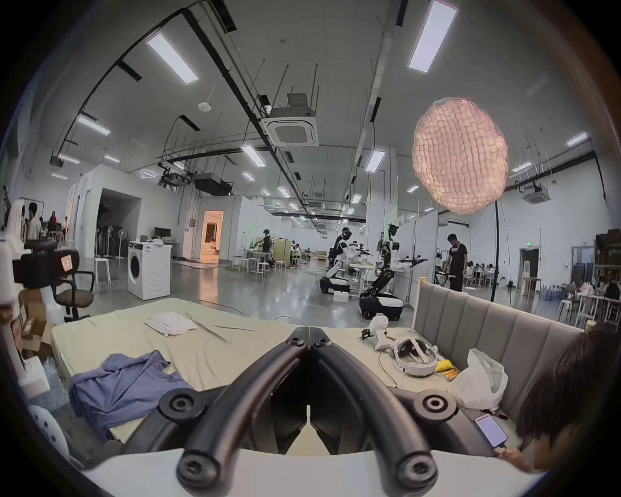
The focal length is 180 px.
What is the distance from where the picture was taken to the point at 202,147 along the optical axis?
240.25 inches

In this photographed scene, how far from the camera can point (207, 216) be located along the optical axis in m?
7.193

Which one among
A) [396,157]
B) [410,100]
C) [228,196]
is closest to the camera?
[410,100]

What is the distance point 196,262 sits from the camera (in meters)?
6.434

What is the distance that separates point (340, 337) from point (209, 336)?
764mm

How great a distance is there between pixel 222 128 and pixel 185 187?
3.139 m

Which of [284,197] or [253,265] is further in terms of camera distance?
[284,197]

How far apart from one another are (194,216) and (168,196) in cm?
151.0

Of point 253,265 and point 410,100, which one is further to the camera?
point 253,265

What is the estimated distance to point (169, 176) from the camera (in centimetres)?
570.0

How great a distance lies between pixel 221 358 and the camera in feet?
2.155

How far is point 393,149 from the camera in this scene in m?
5.961

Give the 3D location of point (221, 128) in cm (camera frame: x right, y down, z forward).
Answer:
(-326.6, -438.9, 528.8)

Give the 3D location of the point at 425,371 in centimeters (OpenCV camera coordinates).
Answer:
(49.7, 53.0, 57.5)

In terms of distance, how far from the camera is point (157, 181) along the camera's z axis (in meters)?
5.605

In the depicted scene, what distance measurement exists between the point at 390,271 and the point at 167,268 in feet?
11.698

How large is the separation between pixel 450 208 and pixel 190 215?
27.921 feet

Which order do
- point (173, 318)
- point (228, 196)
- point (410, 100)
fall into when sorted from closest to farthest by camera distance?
point (173, 318) < point (410, 100) < point (228, 196)

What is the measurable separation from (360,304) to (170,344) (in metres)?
2.643

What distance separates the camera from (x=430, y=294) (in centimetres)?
99.2

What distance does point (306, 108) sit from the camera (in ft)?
9.129

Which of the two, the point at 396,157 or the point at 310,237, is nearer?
the point at 396,157

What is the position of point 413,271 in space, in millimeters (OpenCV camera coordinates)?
(2033, 455, 3239)
